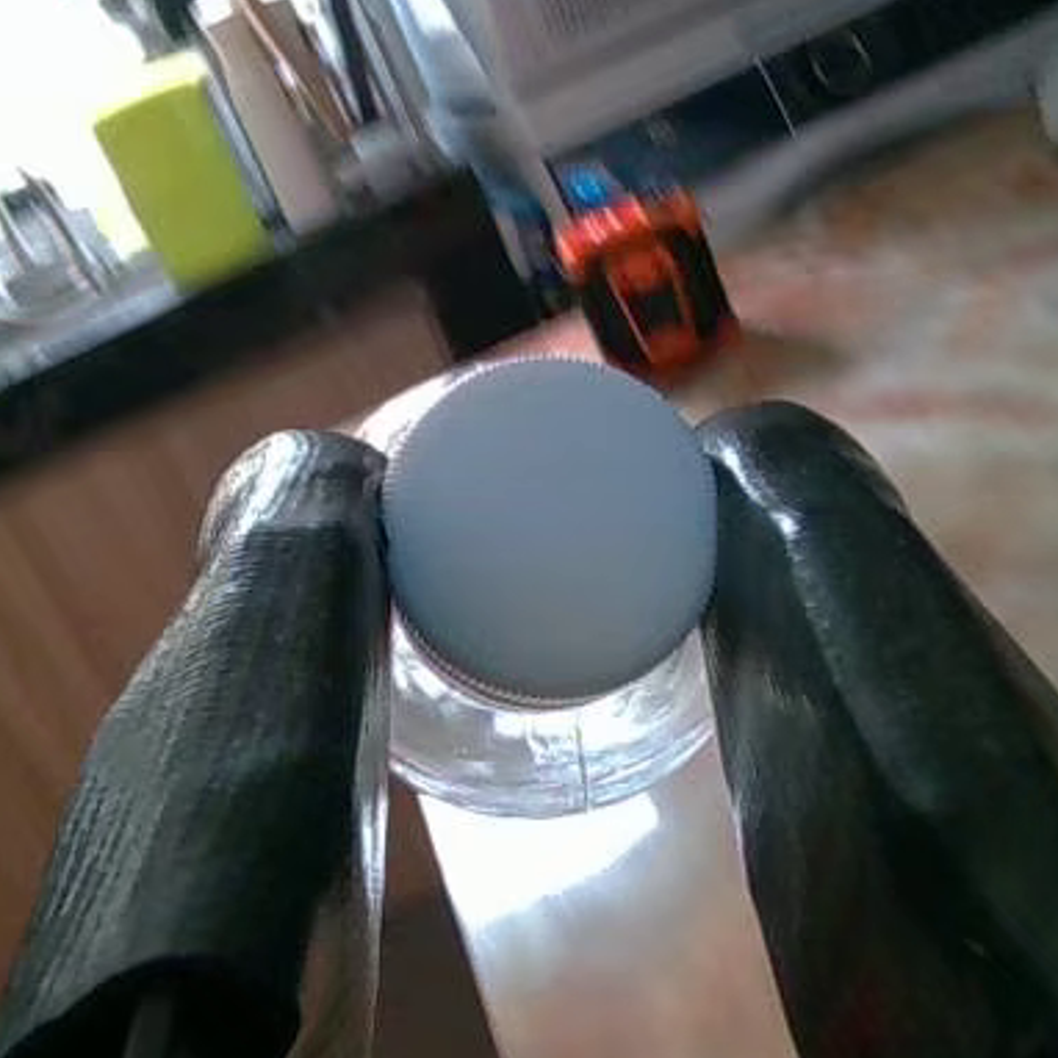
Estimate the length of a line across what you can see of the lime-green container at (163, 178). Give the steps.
Real span ~ 11.1 cm
Edges: (126, 192), (230, 154)
Apparent span = sqrt((230 - 126)**2 + (192 - 154)**2) = 111 px
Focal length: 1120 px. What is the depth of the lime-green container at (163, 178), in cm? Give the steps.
Depth = focal length * real span / apparent span = 1120 * 11.1 / 111 = 112.0 cm
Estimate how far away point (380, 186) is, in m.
1.10
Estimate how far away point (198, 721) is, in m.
0.06
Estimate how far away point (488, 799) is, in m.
0.12
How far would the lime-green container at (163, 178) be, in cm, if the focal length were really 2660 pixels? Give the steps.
Depth = focal length * real span / apparent span = 2660 * 11.1 / 111 = 266.0 cm
